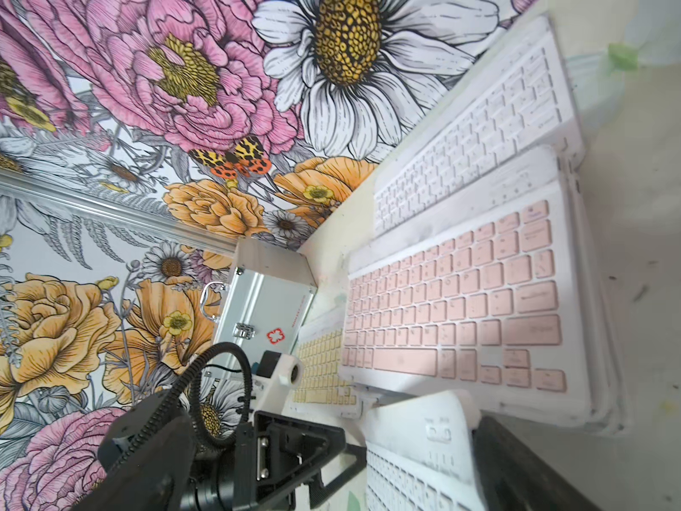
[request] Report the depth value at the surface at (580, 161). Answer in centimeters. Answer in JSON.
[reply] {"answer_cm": 19.9}
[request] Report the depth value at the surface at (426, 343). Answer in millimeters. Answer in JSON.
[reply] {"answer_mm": 222}
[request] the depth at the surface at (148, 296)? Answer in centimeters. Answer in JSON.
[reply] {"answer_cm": 71.1}
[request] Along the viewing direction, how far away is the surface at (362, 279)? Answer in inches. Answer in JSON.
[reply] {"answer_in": 13.3}
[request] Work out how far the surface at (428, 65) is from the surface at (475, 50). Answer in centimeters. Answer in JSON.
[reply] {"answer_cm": 5.0}
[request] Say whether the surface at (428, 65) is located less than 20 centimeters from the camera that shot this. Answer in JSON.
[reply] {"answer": false}
